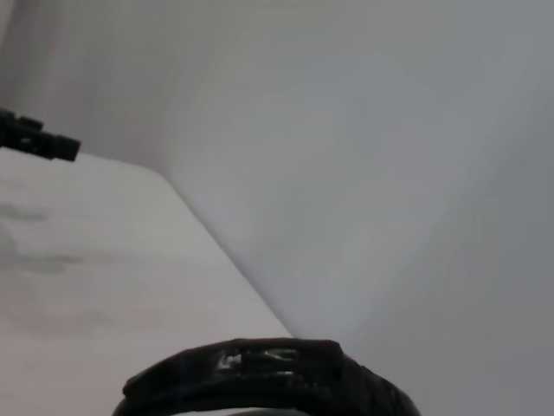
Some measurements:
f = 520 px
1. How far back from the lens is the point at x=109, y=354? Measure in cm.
Approximately 39.1 centimetres.
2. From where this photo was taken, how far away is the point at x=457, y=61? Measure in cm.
Approximately 45.9 centimetres.
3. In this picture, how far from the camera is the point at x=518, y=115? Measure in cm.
About 41.7 centimetres from the camera.
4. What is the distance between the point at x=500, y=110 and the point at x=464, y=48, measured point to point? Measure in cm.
Around 6.9 centimetres, point to point.
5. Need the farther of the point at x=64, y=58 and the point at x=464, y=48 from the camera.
the point at x=64, y=58
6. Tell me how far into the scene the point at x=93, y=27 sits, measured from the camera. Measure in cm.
100.9 centimetres or so.
